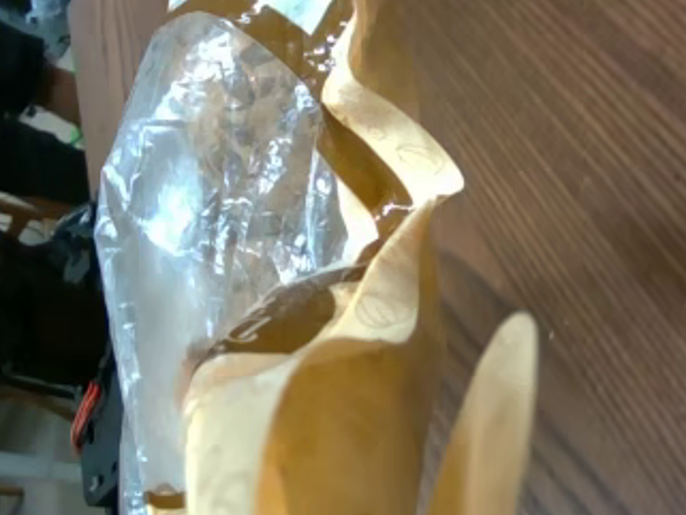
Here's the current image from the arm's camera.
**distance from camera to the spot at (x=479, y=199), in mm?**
~295 mm

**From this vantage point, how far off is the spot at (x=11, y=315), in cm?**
~34.8 cm

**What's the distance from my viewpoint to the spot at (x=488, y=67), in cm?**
~31.6 cm

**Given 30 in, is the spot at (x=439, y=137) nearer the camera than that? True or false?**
true

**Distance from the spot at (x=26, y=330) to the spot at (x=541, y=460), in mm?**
~270 mm

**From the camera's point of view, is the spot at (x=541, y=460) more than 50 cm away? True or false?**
false

